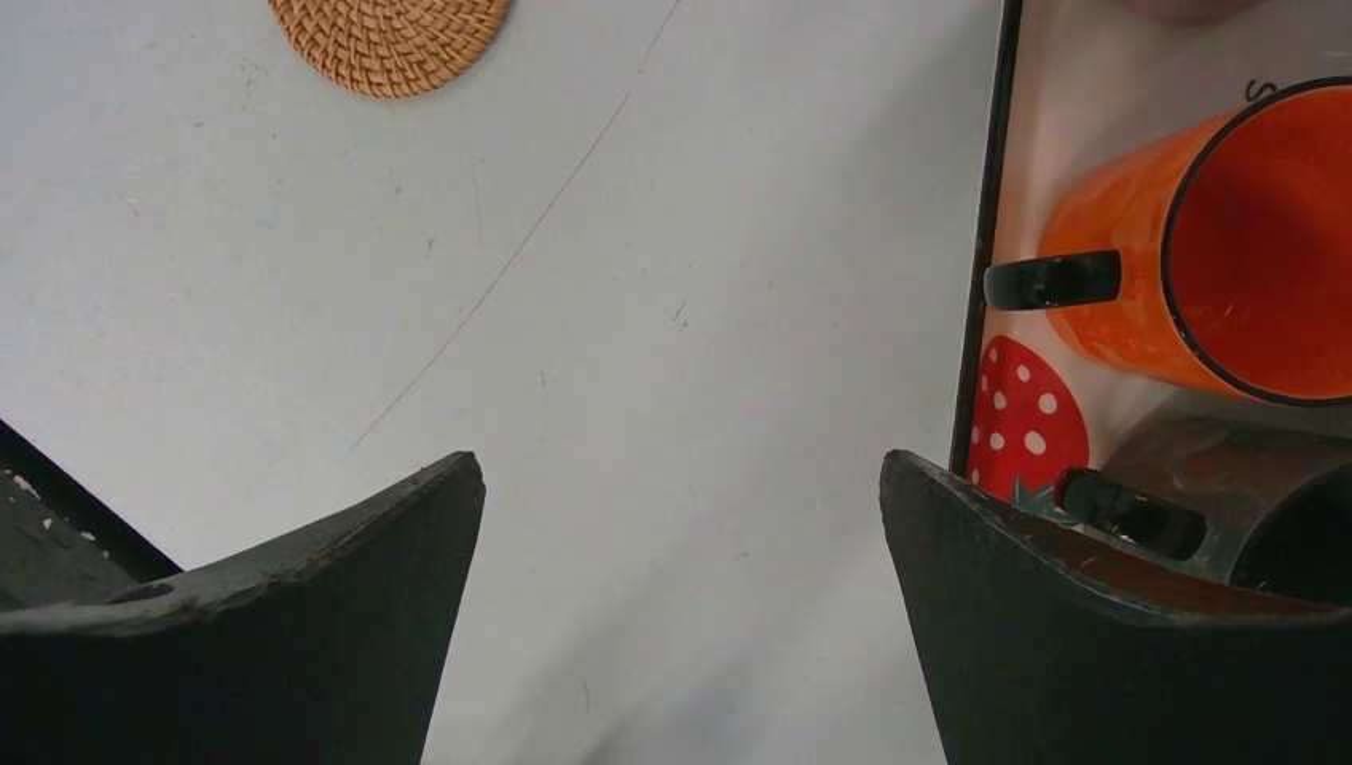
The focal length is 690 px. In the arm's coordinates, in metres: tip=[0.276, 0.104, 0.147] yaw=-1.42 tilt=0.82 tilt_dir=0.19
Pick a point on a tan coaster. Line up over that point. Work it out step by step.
Tan coaster: pixel (391, 48)
Spot straight below the gripper: (694, 404)
Error right in the image ≈ -0.120 m
Error up in the image ≈ 0.142 m
Image right, in the arm's axes = (cos(yaw), sin(yaw)) = (cos(-1.42), sin(-1.42)) = (0.150, -0.989)
Image up, in the arm's axes = (-sin(yaw), cos(yaw)) = (0.989, 0.150)
Move = error right × image right + error up × image up = -0.120 × (0.150, -0.989) + 0.142 × (0.989, 0.150) = (0.122, 0.140) m
Goal = tip + move = (0.276, 0.104) + (0.122, 0.140) = (0.398, 0.244) m
Distance to move = √(0.122² + 0.140²) = 0.186 m
Lined up to begin with (within 0.02 m)? 0.186 ≥ 0.02, so no
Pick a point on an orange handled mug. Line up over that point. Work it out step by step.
Orange handled mug: pixel (1190, 270)
Spot straight below the gripper: (694, 404)
Error right in the image ≈ 0.189 m
Error up in the image ≈ 0.053 m
Image right, in the arm's axes = (cos(yaw), sin(yaw)) = (cos(-1.42), sin(-1.42)) = (0.150, -0.989)
Image up, in the arm's axes = (-sin(yaw), cos(yaw)) = (0.989, 0.150)
Move = error right × image right + error up × image up = 0.189 × (0.150, -0.989) + 0.053 × (0.989, 0.150) = (0.081, -0.179) m
Goal = tip + move = (0.276, 0.104) + (0.081, -0.179) = (0.357, -0.075) m
Distance to move = √(0.081² + (-0.179)²) = 0.196 m
Lined up to begin with (within 0.02 m)? 0.196 ≥ 0.02, so no
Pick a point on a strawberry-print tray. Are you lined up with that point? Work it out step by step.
Strawberry-print tray: pixel (1110, 75)
Spot straight below the gripper: (694, 404)
Error right in the image ≈ 0.158 m
Error up in the image ≈ 0.127 m
Image right, in the arm's axes = (cos(yaw), sin(yaw)) = (cos(-1.42), sin(-1.42)) = (0.150, -0.989)
Image up, in the arm's axes = (-sin(yaw), cos(yaw)) = (0.989, 0.150)
Move = error right × image right + error up × image up = 0.158 × (0.150, -0.989) + 0.127 × (0.989, 0.150) = (0.149, -0.137) m
Goal = tip + move = (0.276, 0.104) + (0.149, -0.137) = (0.425, -0.033) m
Distance to move = √(0.149² + (-0.137)²) = 0.202 m
Lined up (within 0.02 m)? 0.202 ≥ 0.02, so no
